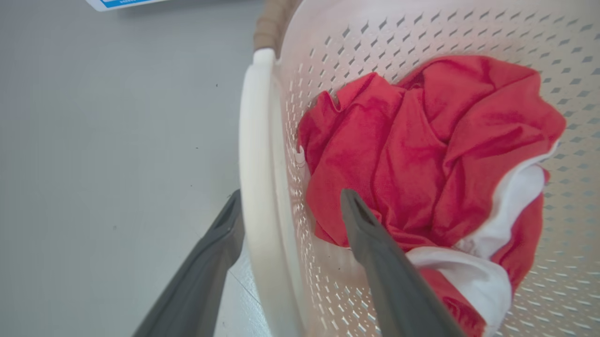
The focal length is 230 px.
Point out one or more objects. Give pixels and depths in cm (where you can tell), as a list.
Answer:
- garment (421, 149): 17.4 cm
- white loop handle (255, 154)

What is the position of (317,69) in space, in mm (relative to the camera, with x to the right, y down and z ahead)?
(13, -64, 158)

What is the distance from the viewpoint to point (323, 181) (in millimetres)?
185

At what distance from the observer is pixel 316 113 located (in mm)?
186

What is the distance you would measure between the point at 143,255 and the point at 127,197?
0.065 metres

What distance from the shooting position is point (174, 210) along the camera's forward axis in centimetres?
24.4

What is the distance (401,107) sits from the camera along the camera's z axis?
17.9 centimetres

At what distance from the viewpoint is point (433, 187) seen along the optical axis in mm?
167

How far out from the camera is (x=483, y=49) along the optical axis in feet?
0.566

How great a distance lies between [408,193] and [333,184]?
0.056m

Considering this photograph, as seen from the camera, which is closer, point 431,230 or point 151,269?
point 431,230

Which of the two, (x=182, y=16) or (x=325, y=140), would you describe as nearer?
(x=325, y=140)

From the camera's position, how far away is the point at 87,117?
0.839 ft

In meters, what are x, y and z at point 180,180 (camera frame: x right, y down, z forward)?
(-0.128, 0.021, 0.248)

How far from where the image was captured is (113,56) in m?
0.264

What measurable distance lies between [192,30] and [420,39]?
0.812 feet

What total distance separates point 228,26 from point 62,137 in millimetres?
233
